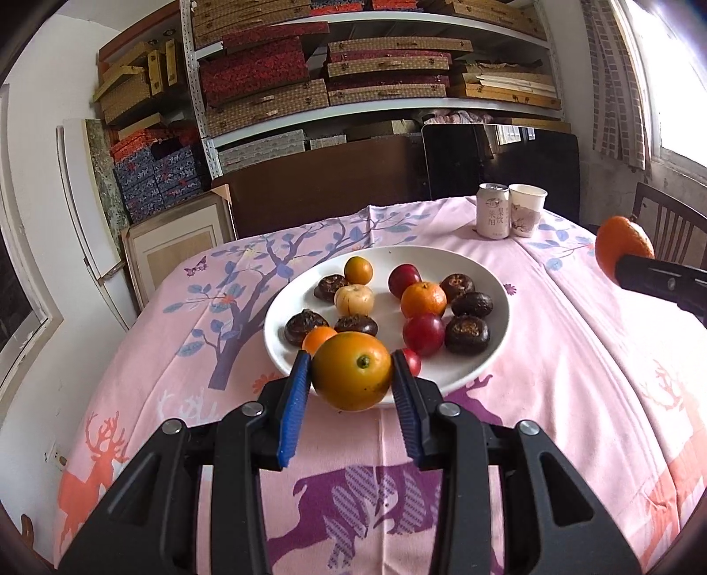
Is it the white plate @ <496, 319> or the paper cup @ <526, 209> that's farther from the camera? Tell me briefly.
The paper cup is further.
What is the distance between the camera and the yellow-orange citrus @ <352, 370>? Round it. Tell me briefly.
Depth: 4 inches.
Can you tell how far the pink patterned tablecloth @ <574, 376> is from the camera? Round it. Tell me briefly.
7 inches.
How far off is the drink can @ <492, 211> from whoever took this picture? Round it. Tell me briefly.
Roughly 16 inches from the viewpoint.
